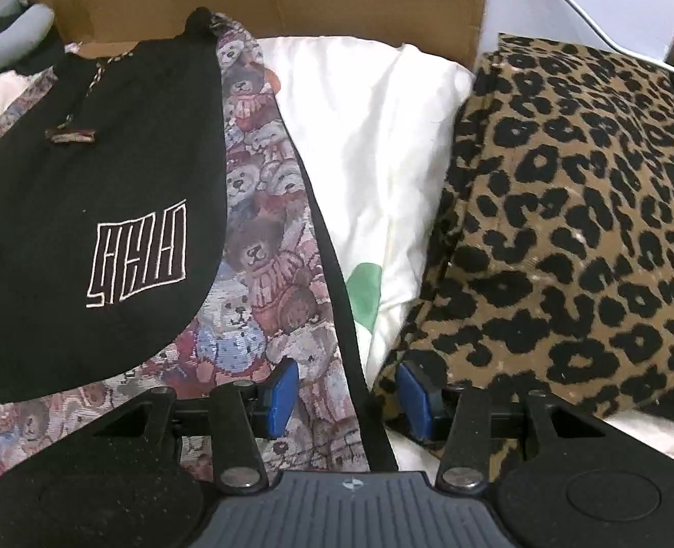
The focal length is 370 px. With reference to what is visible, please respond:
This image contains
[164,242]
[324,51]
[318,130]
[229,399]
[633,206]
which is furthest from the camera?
[324,51]

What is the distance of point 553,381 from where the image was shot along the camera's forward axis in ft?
0.501

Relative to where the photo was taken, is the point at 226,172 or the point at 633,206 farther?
the point at 226,172

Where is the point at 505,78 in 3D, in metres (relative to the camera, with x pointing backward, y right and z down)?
(-0.201, 0.104, -0.124)

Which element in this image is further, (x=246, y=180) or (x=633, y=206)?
(x=246, y=180)

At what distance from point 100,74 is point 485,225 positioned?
473 mm

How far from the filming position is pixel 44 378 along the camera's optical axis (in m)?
0.187

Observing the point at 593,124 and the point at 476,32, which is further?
the point at 476,32

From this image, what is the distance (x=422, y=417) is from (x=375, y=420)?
0.269 ft

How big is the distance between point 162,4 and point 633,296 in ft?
2.164

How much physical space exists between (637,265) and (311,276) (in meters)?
0.181

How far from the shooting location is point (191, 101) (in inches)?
12.03

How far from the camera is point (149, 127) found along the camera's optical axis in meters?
0.295

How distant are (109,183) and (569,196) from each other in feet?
1.051

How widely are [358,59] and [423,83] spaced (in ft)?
0.233

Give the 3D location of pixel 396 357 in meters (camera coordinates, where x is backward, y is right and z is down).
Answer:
(-0.187, 0.030, 0.042)

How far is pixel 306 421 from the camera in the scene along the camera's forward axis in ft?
0.585

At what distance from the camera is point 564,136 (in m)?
0.179

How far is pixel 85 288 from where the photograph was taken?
0.716ft

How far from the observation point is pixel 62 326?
0.204 m

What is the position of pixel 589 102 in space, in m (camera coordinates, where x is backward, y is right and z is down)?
(-0.189, 0.162, -0.112)

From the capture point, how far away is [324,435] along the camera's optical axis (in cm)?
17.2

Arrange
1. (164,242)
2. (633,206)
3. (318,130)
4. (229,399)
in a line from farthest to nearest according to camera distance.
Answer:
(318,130), (164,242), (633,206), (229,399)
